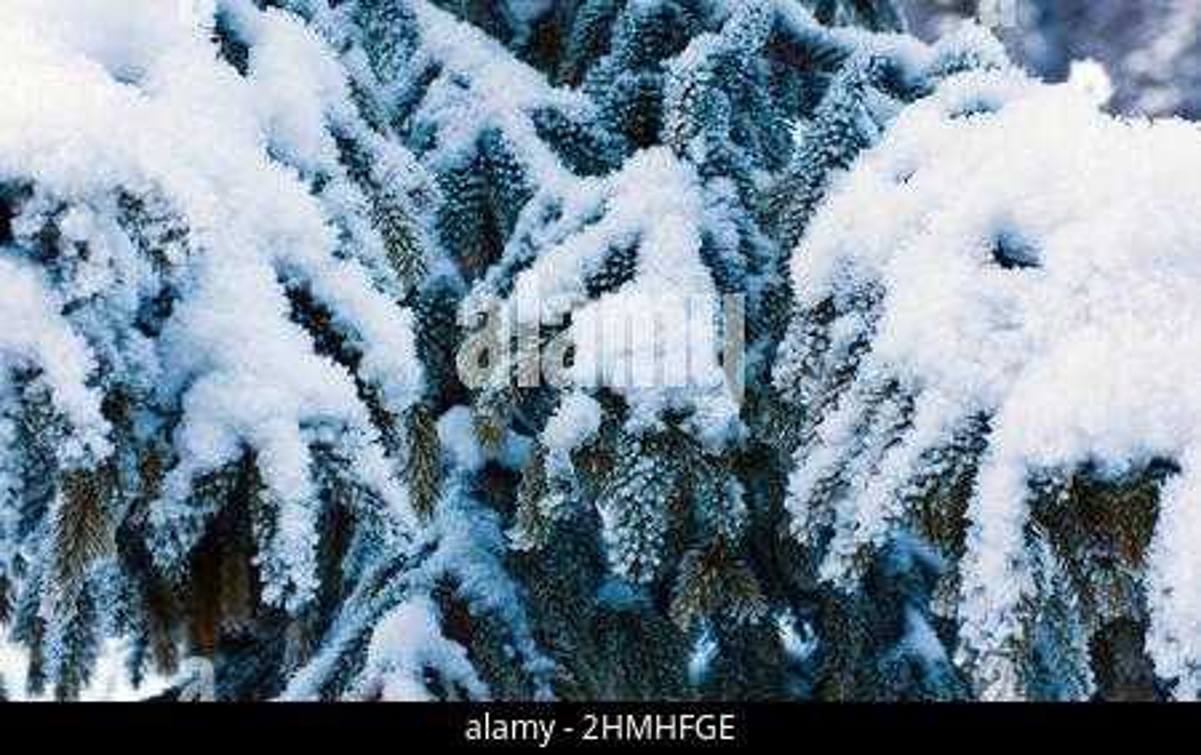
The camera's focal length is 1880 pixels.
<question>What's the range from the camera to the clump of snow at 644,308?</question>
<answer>About 1.49 metres</answer>
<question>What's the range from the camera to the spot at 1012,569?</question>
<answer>About 1.31 metres</answer>
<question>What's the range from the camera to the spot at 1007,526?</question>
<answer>About 1.31 metres</answer>
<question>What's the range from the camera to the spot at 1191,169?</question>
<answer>About 1.37 metres</answer>
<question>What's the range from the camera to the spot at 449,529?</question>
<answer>About 1.83 metres</answer>
